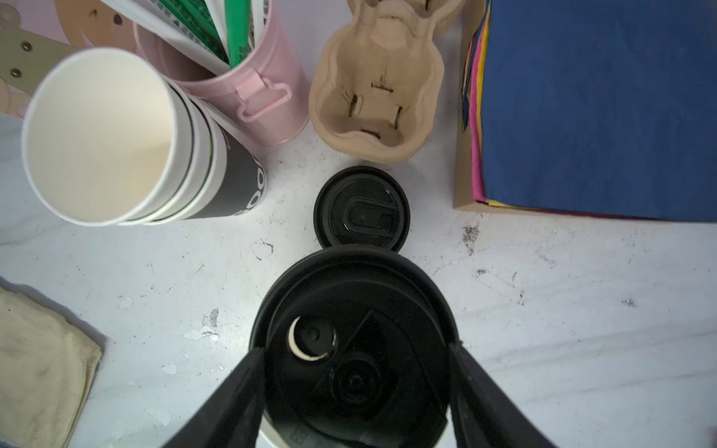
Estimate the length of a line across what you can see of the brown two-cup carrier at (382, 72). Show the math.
Actual size ≈ 10.2 cm
Endpoints: (320, 57), (440, 86)
Size in the image = √((440 − 320)² + (86 − 57)²) = 123 px
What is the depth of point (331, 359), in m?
0.095
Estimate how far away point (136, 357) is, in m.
0.273
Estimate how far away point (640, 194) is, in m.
0.196
